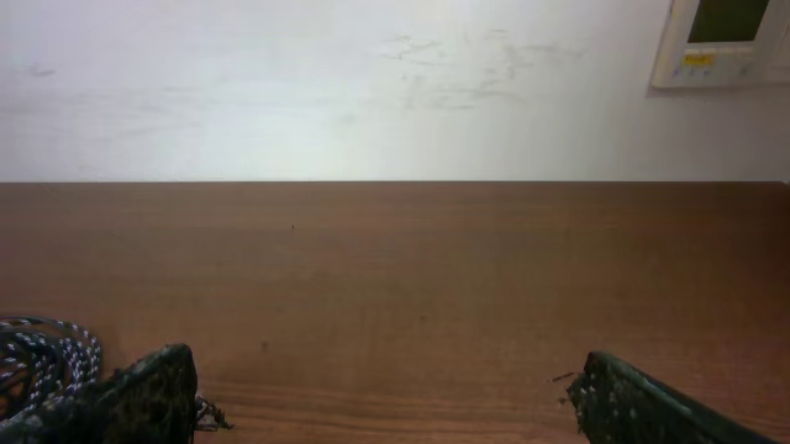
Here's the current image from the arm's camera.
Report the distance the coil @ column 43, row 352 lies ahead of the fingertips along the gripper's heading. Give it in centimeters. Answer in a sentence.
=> Projected onto the approach axis, the distance from the fingertips to the coil @ column 43, row 352 comes to 16.8 cm.
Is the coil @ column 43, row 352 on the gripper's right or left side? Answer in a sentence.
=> The side of the gripper that the coil @ column 43, row 352 is on is the left.
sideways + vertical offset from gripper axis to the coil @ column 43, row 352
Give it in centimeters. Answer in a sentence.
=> The alignment correction needed for the coil @ column 43, row 352 in the gripper's frame is 27.6 cm to the left and 15.4 cm down.
